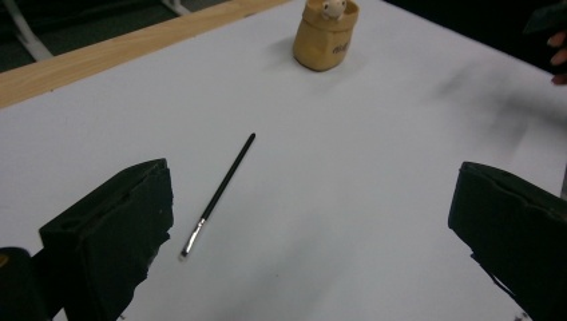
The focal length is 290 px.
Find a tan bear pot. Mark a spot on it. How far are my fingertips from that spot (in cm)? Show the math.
Where the fingertips would meet: pixel (308, 180), depth ≈ 11.4 cm
Tan bear pot: pixel (321, 43), depth ≈ 38.6 cm
Forward = object depth - fingertip depth = 38.6 - 11.4 = 27.2 cm
Right of the fingertips ≈ 4.1 cm
Down from the fingertips ≈ -16.4 cm
Total distance = sqrt(forward^2 + right^2 + down^2) = sqrt(27.2^2 + 4.1^2 + (-16.4)^2) = 32.0 cm
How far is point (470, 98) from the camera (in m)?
0.427
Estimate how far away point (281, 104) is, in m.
0.361
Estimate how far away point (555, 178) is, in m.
0.344
